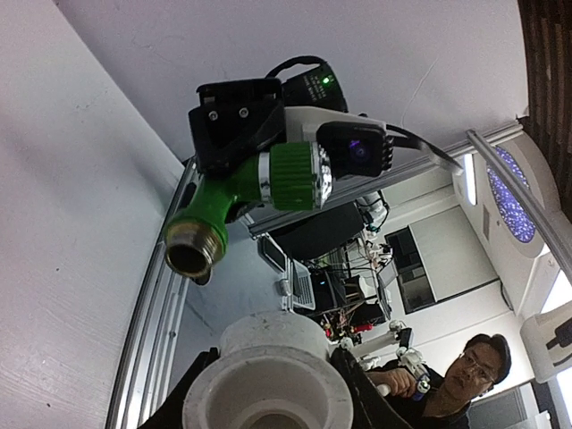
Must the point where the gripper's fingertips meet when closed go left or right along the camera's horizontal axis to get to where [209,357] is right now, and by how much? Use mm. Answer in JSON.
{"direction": "left", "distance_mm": 21}

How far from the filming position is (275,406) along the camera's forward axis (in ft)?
0.237

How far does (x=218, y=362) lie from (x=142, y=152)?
65.0 cm

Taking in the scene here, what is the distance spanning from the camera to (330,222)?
1.619 m

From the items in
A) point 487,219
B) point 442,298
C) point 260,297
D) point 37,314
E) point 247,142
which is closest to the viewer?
point 247,142

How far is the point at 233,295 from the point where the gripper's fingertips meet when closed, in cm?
68.2

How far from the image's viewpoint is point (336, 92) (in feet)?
0.874

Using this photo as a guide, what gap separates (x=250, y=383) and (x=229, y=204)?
0.309 feet

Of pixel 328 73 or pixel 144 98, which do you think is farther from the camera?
pixel 144 98

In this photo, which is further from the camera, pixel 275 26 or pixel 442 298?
pixel 442 298

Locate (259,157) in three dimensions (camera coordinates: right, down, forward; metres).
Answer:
(-0.010, -0.026, 0.154)

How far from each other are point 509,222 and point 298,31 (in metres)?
3.487

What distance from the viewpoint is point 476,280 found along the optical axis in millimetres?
4371

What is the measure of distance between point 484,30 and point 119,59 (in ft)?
2.856

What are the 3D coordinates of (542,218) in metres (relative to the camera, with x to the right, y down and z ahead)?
(0.534, 0.019, 0.456)

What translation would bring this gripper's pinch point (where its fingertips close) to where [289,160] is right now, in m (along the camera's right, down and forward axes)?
(0.005, -0.076, 0.054)

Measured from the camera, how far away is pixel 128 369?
38.8 centimetres

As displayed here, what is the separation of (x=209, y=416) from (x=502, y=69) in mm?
892

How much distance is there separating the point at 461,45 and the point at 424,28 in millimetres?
108

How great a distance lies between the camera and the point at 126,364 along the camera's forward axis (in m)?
0.394

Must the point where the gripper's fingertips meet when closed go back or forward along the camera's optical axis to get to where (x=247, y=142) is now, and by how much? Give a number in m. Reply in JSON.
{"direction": "forward", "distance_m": 0.069}

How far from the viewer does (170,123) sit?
0.711 metres

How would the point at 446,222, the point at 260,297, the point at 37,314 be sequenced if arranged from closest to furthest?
1. the point at 37,314
2. the point at 260,297
3. the point at 446,222

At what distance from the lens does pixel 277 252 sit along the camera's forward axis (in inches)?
41.83

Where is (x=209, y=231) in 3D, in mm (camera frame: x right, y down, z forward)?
(-28, 9, 122)

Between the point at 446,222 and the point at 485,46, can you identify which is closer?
the point at 485,46

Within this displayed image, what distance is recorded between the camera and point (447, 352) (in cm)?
396.6
